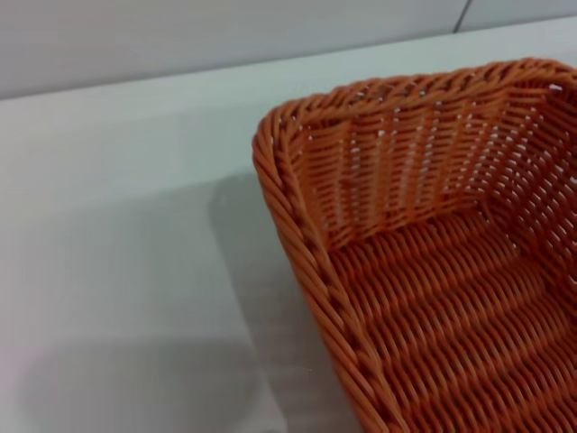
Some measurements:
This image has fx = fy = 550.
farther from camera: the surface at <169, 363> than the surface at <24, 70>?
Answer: nope
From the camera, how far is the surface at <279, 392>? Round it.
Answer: ~0.28m
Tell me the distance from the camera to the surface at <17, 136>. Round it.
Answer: ~0.32m
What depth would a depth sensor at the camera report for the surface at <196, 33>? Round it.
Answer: ~0.35m
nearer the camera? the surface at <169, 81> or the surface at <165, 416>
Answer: the surface at <165, 416>
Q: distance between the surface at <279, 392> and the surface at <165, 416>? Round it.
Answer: ~0.06m
